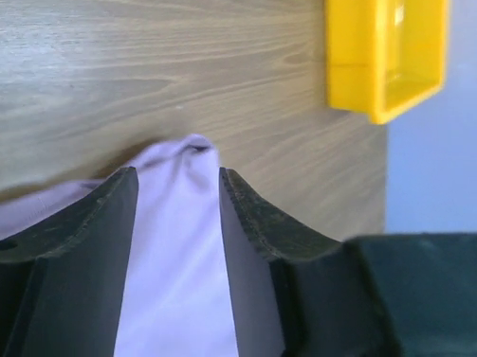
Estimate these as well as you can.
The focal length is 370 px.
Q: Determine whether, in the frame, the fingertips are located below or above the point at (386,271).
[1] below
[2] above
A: [2]
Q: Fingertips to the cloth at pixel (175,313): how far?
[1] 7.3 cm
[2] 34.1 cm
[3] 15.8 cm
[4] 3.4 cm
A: [3]
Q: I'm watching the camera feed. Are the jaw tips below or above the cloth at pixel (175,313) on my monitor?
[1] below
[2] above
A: [2]
